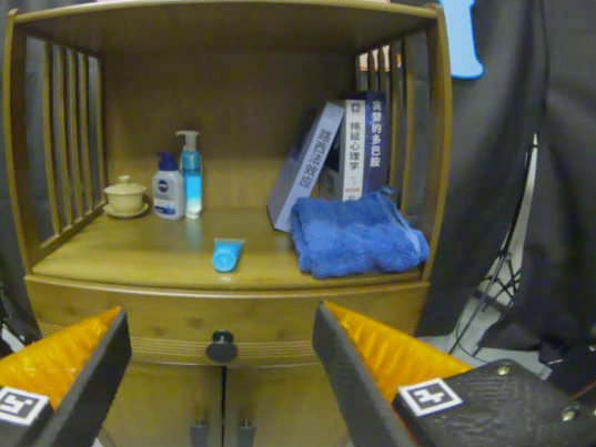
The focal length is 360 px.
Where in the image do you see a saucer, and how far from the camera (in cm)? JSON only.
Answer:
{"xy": [128, 213], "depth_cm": 62.8}

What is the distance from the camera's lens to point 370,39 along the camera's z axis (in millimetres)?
517

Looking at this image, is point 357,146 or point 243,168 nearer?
point 357,146

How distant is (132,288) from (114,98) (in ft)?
1.569

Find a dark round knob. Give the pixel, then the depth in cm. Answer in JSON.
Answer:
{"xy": [222, 345], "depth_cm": 40.7}

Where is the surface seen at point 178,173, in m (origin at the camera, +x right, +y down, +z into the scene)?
(-0.217, -0.103, 0.631)

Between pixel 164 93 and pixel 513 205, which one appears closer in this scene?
pixel 164 93

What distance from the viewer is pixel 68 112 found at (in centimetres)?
48.9

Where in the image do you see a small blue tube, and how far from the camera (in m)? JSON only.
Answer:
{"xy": [226, 254], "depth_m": 0.460}

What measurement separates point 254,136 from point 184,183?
18.4 centimetres

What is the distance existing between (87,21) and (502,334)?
1.620 m

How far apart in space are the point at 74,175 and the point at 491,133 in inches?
40.37

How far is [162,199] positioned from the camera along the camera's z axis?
0.638m

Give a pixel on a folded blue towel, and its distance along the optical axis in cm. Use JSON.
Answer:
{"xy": [355, 234], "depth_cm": 46.6}

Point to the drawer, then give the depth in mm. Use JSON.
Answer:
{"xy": [180, 316], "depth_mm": 422}

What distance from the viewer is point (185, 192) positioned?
2.166 ft

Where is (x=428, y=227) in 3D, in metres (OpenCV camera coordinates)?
(0.174, 0.011, 0.462)

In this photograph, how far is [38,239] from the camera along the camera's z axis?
1.318ft

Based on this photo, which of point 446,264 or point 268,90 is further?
point 446,264

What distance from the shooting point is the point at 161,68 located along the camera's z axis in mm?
626

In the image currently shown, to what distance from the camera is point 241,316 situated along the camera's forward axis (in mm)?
434

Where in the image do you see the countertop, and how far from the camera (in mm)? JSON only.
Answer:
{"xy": [135, 255], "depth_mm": 483}

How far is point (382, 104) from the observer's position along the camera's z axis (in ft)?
1.836
